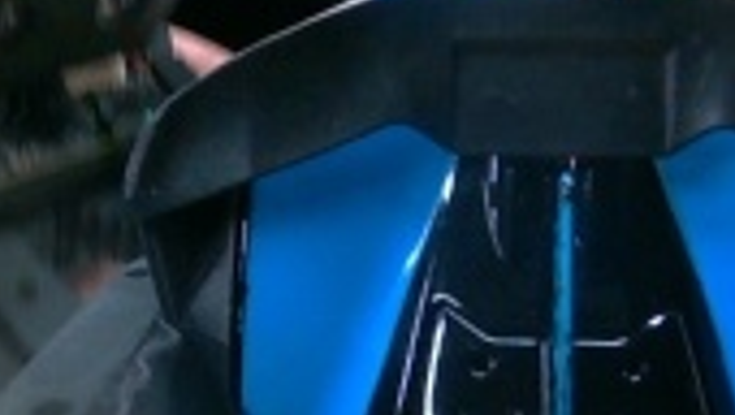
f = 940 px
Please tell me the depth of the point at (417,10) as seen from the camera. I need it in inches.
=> 2.6 inches or so.
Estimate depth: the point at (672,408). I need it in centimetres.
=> The point at (672,408) sits about 7.3 centimetres away.
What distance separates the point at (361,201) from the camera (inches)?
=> Close to 2.8 inches.
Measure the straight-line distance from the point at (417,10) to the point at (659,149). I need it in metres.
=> Straight line: 0.020 metres.
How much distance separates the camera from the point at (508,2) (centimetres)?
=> Estimated at 6.5 centimetres.
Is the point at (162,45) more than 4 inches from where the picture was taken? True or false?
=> True
